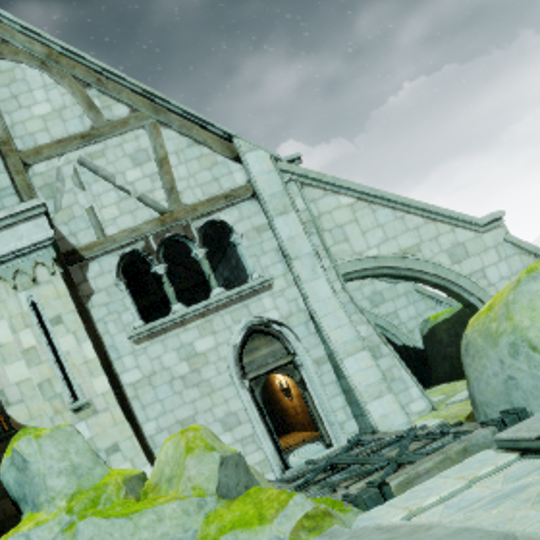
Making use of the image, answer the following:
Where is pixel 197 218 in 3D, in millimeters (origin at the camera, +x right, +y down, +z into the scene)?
(-1647, -1043, 14227)

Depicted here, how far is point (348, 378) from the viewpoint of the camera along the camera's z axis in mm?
13307

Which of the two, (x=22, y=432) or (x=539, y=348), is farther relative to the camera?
(x=22, y=432)

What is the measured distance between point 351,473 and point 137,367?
5.41 metres

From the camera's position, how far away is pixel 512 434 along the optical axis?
749cm

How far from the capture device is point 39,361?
11.7 meters

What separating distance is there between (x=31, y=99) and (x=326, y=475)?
10171 millimetres

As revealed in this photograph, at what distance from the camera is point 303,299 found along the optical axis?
1422 centimetres

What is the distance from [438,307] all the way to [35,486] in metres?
14.9

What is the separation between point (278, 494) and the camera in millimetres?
7166

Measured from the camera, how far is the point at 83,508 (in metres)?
8.00

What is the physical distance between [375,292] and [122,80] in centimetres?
986

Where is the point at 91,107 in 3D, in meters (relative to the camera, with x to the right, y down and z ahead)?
(-3.96, -3.45, 14.32)

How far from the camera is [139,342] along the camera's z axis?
518 inches

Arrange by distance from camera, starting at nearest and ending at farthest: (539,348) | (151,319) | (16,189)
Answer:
(539,348) < (16,189) < (151,319)

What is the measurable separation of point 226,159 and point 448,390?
8.21 metres

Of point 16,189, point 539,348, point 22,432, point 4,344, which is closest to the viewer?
point 539,348

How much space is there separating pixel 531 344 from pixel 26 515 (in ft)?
26.6

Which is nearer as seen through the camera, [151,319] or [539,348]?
[539,348]

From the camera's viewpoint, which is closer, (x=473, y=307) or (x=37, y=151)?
(x=37, y=151)

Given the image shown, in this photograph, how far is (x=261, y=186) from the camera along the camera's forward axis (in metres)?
14.5

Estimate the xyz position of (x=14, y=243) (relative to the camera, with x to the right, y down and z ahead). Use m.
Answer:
(-4.93, -0.44, 11.92)

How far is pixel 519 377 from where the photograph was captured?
914 centimetres
